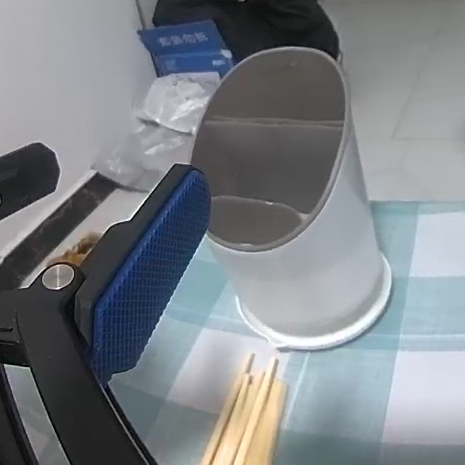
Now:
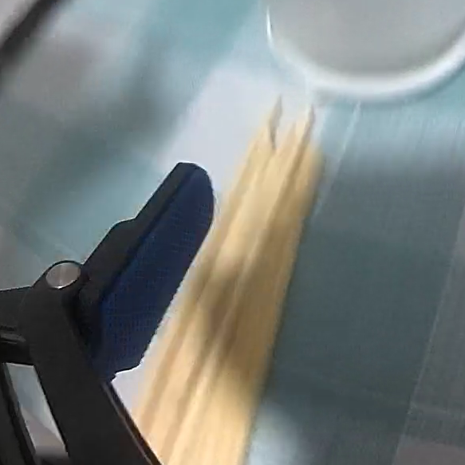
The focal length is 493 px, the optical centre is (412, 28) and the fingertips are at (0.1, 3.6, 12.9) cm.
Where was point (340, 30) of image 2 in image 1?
[289, 306]
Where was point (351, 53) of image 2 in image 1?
[297, 319]
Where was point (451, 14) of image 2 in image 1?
[363, 287]
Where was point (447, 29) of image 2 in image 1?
[363, 295]
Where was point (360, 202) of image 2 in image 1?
[315, 417]
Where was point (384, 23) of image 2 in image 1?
[317, 299]
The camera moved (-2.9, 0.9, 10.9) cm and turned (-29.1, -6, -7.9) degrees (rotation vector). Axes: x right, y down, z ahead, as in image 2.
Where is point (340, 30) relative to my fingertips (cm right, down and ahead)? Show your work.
Same point in image 1: (289, 306)
Lens distortion: too large to triangulate
Depth by eye ≈ 20.0 cm
Right of the camera = (x − centre x) × depth / focal length = (340 − 412) × 20.0 / 493 = -2.9 cm
Down from the camera = (y − centre y) × depth / focal length = (30 − 28) × 20.0 / 493 = 0.1 cm
From the fingertips = (right, down, depth) − fingertips = (-2.9, 0.1, 20.0) − (0.1, 3.6, 12.9) = (-3.0, -3.5, 7.1) cm
Between the fingers? no
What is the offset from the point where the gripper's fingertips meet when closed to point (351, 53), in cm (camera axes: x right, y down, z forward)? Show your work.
Same point in image 1: (297, 319)
Lens distortion: too large to triangulate
Depth by eye ≈ 21.2 cm
Right of the camera = (x − centre x) × depth / focal length = (351 − 412) × 21.2 / 493 = -2.6 cm
Down from the camera = (y − centre y) × depth / focal length = (53 − 28) × 21.2 / 493 = 1.1 cm
From the fingertips = (right, down, depth) − fingertips = (-2.6, 1.1, 21.2) − (0.1, 3.6, 12.9) = (-2.7, -2.5, 8.3) cm
Between the fingers? no
